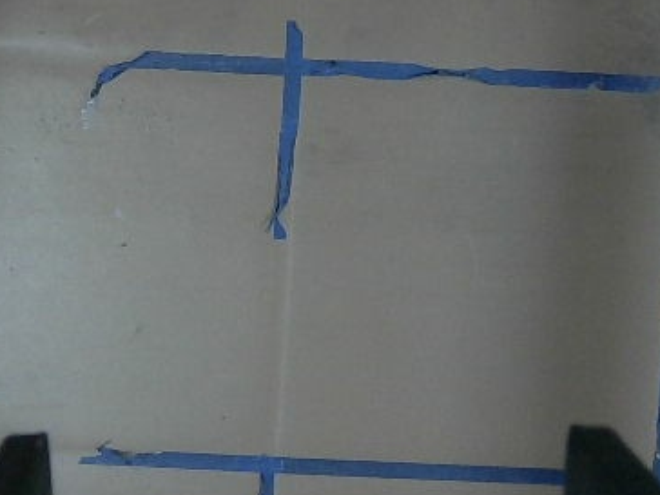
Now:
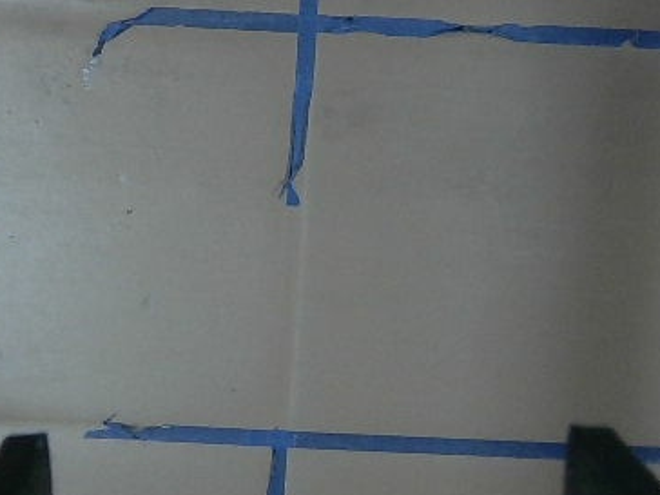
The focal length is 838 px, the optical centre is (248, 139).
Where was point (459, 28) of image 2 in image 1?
[435, 71]
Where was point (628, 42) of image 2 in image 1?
[593, 85]
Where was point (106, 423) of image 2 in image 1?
[100, 449]
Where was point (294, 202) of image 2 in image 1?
[281, 235]
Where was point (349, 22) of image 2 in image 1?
[331, 65]
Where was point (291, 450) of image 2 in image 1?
[278, 475]
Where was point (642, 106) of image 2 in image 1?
[608, 144]
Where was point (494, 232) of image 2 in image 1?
[470, 265]
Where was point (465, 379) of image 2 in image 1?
[444, 406]
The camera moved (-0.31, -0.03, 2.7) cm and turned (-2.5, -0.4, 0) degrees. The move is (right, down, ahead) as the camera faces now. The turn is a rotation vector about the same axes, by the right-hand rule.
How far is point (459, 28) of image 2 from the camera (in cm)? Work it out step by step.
Same point in image 1: (435, 71)
Lens distortion: small
Corrected for the turn = (435, 71) rotated by (2.5, 0.4, 0) degrees = (442, 34)
Shift in x = 442 - 459 = -17 px
Pixels from centre = 442 - 248 = 194 px
Depth = (focal length * move right - pixels from centre * move ahead) / shift = (838 * (-0.31) - 194 * 2.7) / (-17) = (-259.78 - 523.8) / (-17) = -783.58 / (-17) = 46.1 cm
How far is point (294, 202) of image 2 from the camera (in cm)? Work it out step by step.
Same point in image 1: (281, 235)
Lens distortion: small
Corrected for the turn = (281, 235) rotated by (2.5, 0.4, 0) degrees = (287, 198)
Shift in x = 287 - 294 = -7 px, too small to triangulate
Depth by eye ~ 47.4 cm
